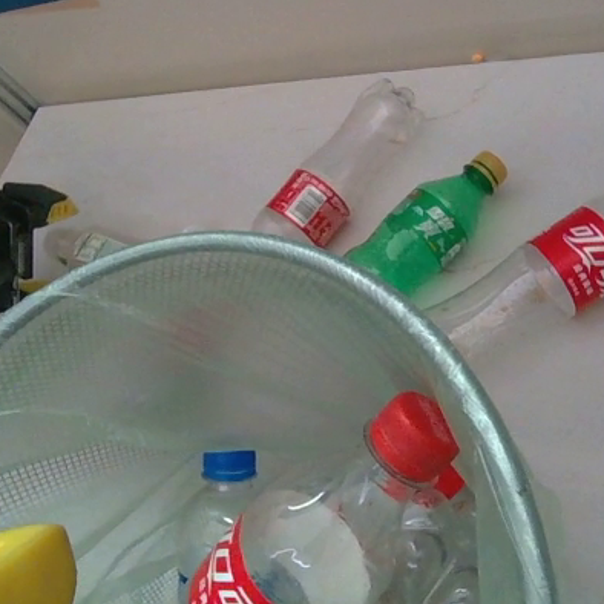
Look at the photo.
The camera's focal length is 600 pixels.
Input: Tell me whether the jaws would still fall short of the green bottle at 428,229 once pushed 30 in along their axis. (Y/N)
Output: N
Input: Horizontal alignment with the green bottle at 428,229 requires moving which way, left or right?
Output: right
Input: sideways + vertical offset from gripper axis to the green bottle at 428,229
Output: right: 2.4 in, down: 2.3 in
